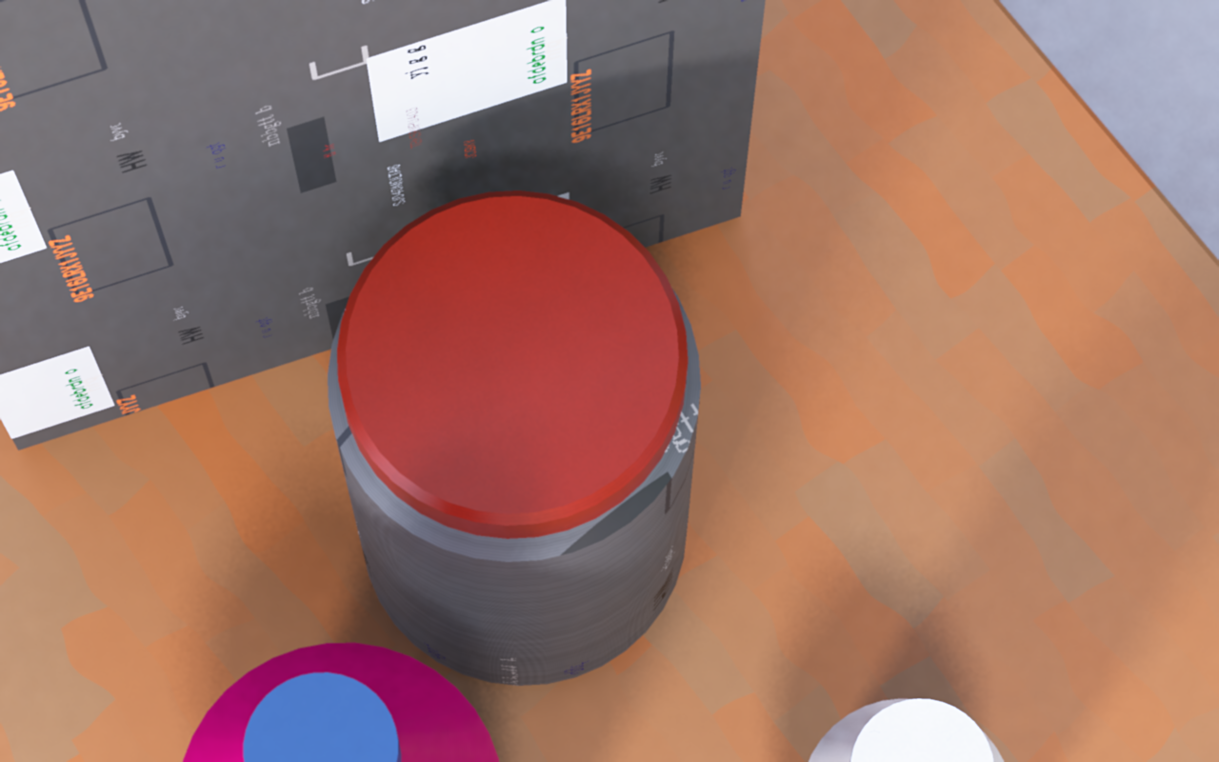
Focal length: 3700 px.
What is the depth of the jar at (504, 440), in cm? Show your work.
Real size ≈ 7.8 cm
Endpoints: (346, 478), (699, 394)
Size in the image = √((699 - 346)² + (478 - 394)²) = 363 px
Depth = focal length · real size / size in the image = 3700 · 7.8 / 363 = 79.5 cm
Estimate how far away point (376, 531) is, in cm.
81.9
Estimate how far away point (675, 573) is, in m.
0.899
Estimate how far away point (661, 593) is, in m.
0.891
